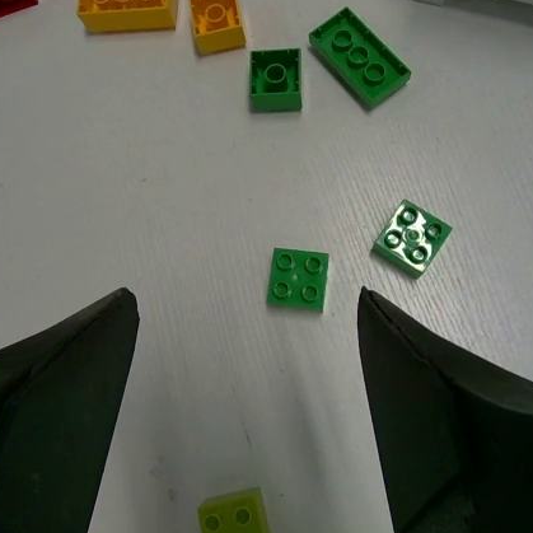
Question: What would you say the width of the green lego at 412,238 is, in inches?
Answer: 1.2 in, roughly.

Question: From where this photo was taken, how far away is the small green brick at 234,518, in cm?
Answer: 25.7 cm, roughly.

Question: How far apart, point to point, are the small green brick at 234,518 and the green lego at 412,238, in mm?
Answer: approx 176 mm

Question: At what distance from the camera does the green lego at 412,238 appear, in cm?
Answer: Estimated at 27.6 cm.

